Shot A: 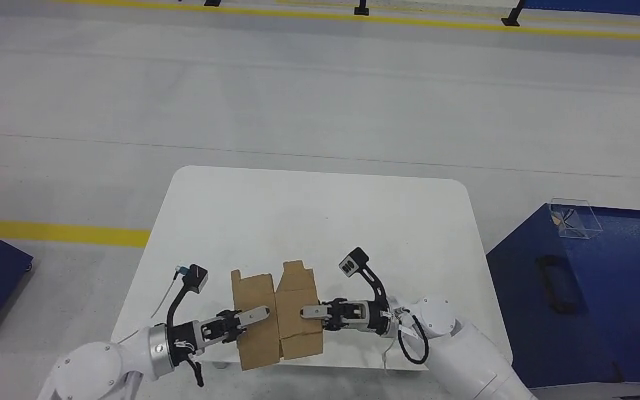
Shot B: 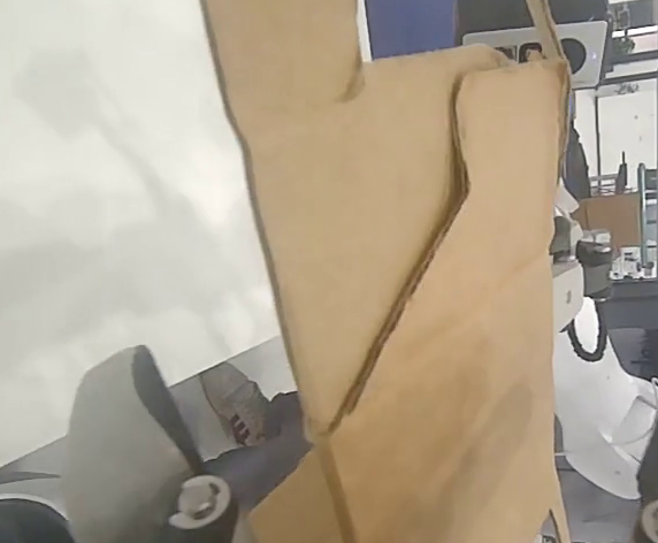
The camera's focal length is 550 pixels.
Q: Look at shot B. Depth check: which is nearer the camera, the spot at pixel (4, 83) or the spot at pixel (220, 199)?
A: the spot at pixel (4, 83)
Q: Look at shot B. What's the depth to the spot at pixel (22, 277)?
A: approx. 32.1 cm
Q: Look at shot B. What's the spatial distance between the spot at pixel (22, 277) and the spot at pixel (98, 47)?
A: approx. 15.1 cm
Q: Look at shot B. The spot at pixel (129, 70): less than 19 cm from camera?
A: no
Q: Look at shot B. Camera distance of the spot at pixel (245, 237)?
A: approx. 48.6 cm
